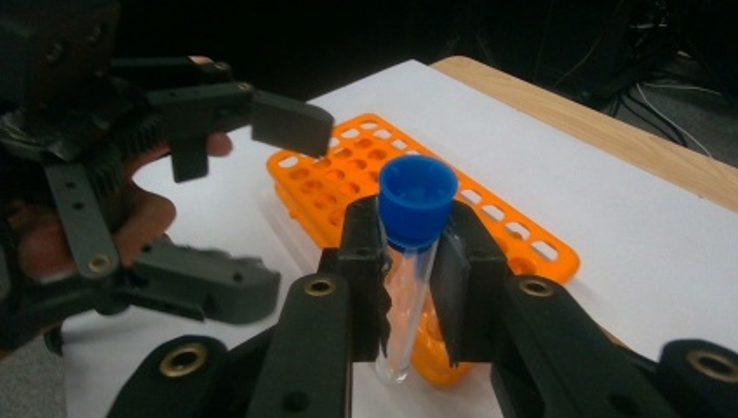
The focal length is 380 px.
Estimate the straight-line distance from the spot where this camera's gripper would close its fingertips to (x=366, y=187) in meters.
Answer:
0.197

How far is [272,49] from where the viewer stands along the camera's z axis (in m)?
1.068

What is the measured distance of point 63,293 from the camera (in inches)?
4.04

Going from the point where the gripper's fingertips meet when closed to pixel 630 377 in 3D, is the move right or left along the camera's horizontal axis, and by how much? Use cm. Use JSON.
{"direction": "right", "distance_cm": 2.6}

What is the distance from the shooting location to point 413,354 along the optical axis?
23.0cm

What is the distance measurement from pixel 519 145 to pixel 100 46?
373mm

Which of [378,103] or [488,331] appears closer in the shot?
[488,331]

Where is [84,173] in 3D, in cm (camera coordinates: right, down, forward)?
(-9.6, -1.2, 12.7)

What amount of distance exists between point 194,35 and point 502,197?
876 millimetres

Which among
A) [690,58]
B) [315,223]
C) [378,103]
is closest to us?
[315,223]

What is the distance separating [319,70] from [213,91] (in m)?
1.113

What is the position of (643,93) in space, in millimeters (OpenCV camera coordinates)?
(1172, -491, 1600)

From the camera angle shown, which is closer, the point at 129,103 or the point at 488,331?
the point at 488,331

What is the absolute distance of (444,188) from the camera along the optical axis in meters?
0.079

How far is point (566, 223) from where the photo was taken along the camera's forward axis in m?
0.325

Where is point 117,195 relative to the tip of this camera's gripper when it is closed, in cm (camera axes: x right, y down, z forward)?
(-11.1, -1.2, 4.1)

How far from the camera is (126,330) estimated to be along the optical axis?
288 millimetres

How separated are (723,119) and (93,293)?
197.6 cm

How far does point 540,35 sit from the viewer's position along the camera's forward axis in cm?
136.9

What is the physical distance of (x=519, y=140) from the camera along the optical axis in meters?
0.414

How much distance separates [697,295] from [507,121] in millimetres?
251

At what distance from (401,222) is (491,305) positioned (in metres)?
0.025

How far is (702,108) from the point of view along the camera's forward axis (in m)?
1.484

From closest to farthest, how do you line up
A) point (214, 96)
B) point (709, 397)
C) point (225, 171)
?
point (709, 397), point (214, 96), point (225, 171)

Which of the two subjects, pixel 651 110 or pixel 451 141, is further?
pixel 651 110

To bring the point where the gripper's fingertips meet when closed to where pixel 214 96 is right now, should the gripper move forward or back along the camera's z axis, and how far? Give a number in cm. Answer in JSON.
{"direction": "forward", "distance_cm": 5.9}

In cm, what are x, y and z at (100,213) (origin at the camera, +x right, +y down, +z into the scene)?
(-8.3, 0.2, 11.7)
